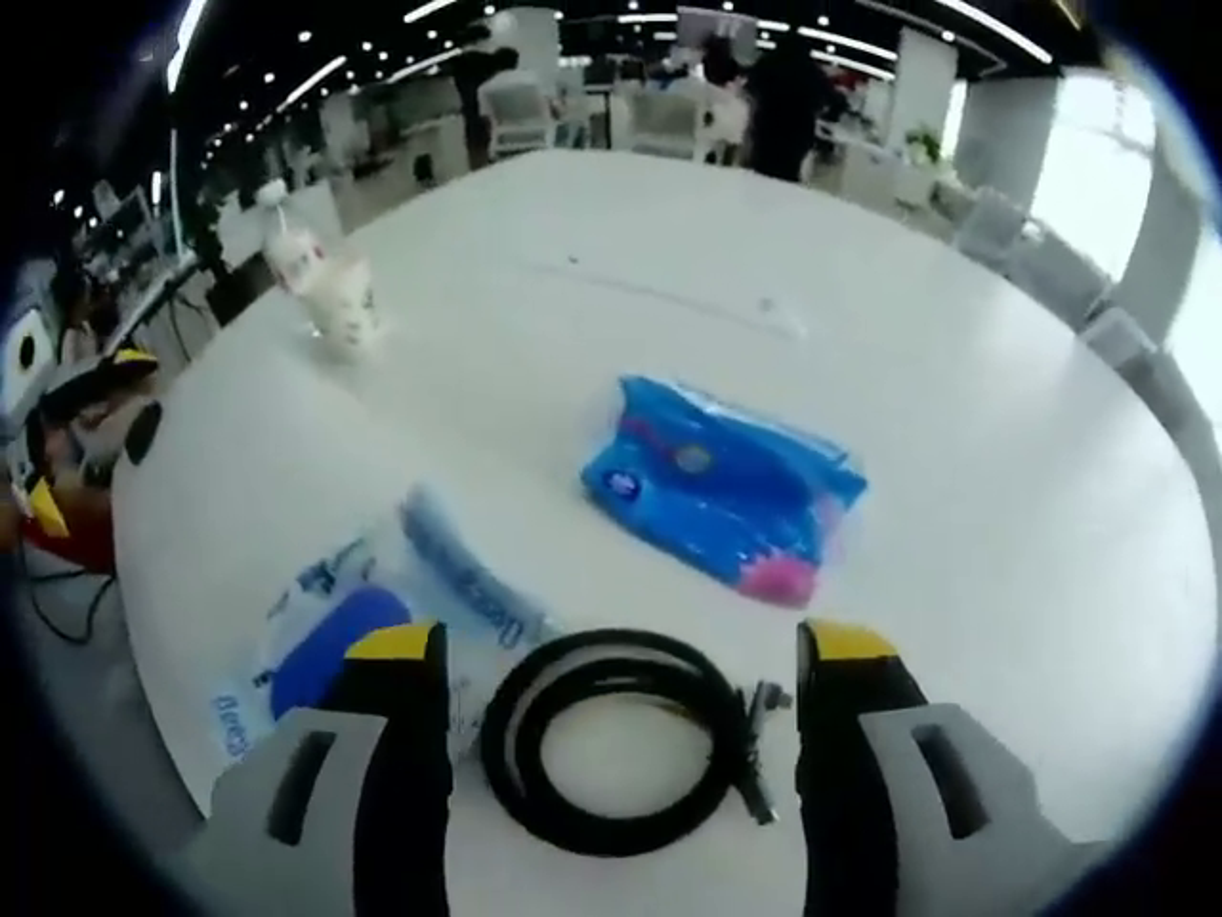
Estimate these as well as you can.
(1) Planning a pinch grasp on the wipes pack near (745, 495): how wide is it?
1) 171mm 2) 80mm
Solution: 2
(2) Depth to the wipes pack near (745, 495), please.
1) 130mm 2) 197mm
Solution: 2
